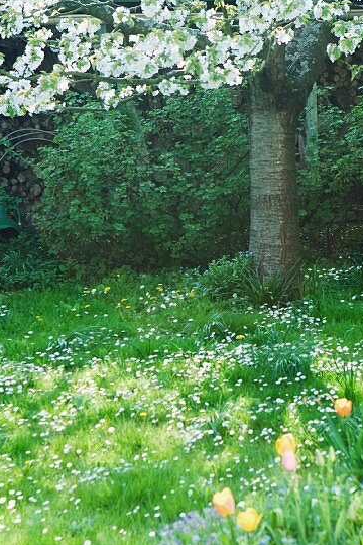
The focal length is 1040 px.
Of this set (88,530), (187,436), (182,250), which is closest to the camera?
(88,530)

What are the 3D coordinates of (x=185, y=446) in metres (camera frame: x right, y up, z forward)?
(0.02, -0.89, 5.28)

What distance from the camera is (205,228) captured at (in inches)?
366

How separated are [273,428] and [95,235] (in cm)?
427

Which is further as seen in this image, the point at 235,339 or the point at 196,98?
the point at 196,98

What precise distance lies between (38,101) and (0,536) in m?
2.96

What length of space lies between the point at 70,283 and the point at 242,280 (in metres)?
1.85

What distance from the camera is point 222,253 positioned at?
31.1 feet

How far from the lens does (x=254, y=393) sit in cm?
597

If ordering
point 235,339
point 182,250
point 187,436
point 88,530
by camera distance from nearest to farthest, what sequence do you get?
point 88,530
point 187,436
point 235,339
point 182,250

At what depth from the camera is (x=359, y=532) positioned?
3.62 meters

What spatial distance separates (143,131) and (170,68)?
743mm

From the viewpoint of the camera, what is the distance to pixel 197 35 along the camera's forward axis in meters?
7.07

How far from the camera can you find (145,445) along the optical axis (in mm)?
5394

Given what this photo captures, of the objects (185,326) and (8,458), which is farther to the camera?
(185,326)

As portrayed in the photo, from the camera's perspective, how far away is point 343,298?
7973 millimetres

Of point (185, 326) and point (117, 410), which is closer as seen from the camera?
point (117, 410)

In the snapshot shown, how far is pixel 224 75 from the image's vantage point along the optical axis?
6.54m

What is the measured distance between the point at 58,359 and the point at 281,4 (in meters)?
2.77

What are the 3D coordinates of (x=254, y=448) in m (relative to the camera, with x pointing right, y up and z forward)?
(0.36, -0.87, 5.13)

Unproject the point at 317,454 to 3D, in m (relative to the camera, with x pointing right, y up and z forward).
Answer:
(0.53, -0.72, 4.07)

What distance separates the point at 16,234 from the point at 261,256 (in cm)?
356

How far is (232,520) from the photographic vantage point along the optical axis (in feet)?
12.6
